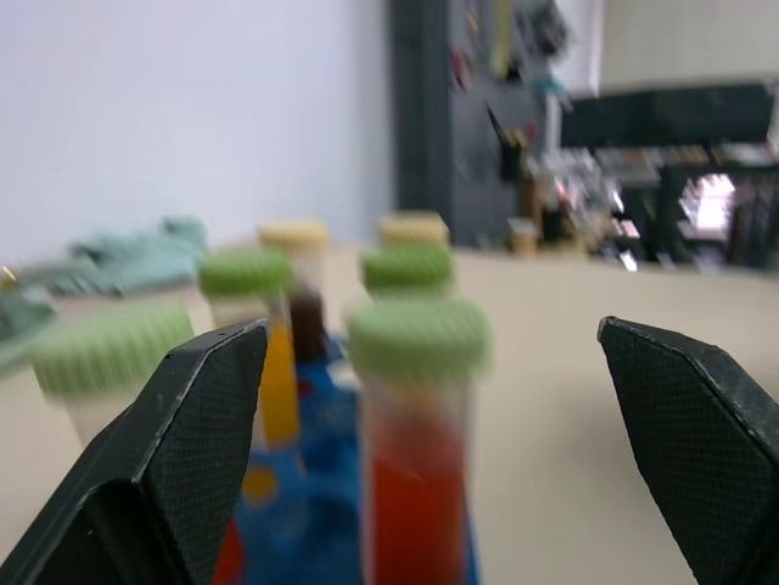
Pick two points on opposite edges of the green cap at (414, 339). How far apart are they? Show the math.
Physical size: about 3.3 cm
Edge pixels: (349, 339), (489, 339)
Size in the image = 489 - 349 = 140 px
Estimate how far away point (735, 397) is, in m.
0.064
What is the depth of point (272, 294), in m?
0.173
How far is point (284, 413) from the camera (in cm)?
19.3
